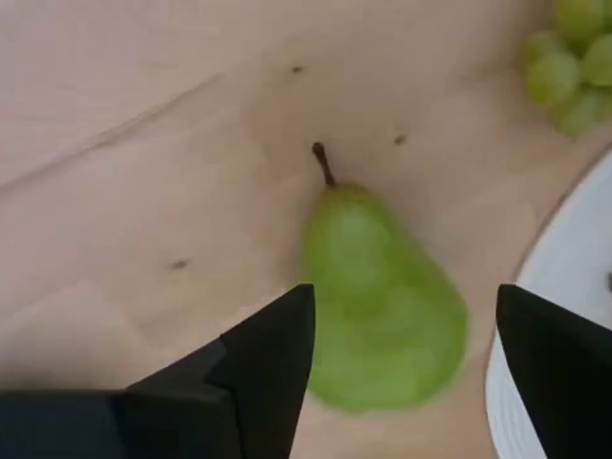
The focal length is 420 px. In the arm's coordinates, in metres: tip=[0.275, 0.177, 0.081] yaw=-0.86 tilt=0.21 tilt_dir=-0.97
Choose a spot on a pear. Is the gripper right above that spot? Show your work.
Pear: at (392, 312)
Going straight down, the gripper lands at: (367, 241)
Gap right in the picture ≈ 0.007 m
Gap up in the picture ≈ -0.023 m
Picture right, in the arm's axes = (cos(yaw), sin(yaw)) = (cos(-0.86), sin(-0.86)) = (0.652, -0.758)
Picture up, in the arm's axes = (-sin(yaw), cos(yaw)) = (0.758, 0.652)
Move = gap right × picture right + gap up × picture up = 0.007 × (0.652, -0.758) + (-0.023) × (0.758, 0.652) = (-0.013, -0.020) m
Target = tip + move = (0.275, 0.177) + (-0.013, -0.020) = (0.262, 0.157) m
Length of the move = √((-0.013)² + (-0.020)²) = 0.024 m
Lined up (within 0.02 m)? 0.024 ≥ 0.02, so no
